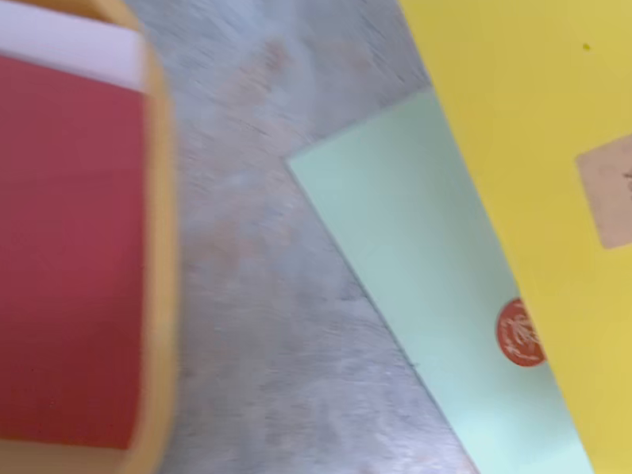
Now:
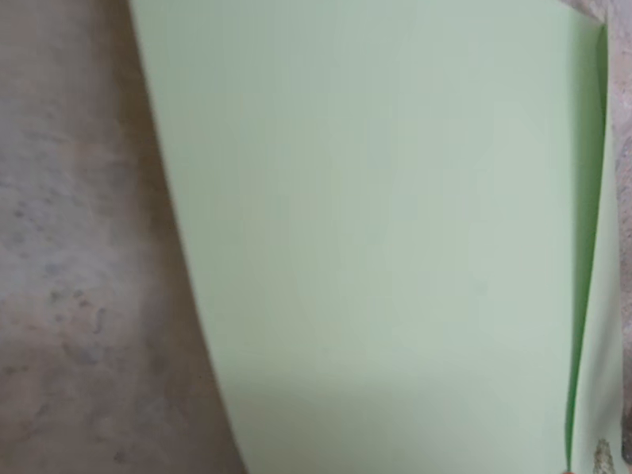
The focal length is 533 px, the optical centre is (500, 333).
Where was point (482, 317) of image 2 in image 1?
[469, 383]
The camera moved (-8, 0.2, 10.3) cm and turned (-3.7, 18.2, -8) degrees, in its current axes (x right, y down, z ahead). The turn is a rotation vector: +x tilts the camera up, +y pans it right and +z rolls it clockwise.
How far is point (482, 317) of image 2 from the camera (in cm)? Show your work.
Match in image 1: (469, 383)
Lens distortion: small
Corrected for the turn = (469, 383) rotated by (3.7, -18.2, 8) degrees = (286, 333)
Disparity in x = 286 - 482 = -196 px
Pixels from centre = 286 - 500 = -214 px
Depth = (focal length · move right - pixels from centre · move ahead) / disparity = (533 · (-8) - (-214) · 10.3) / (-196) = (-4264 - (-2204.2)) / (-196) = -2059.8 / (-196) = 10.5 cm
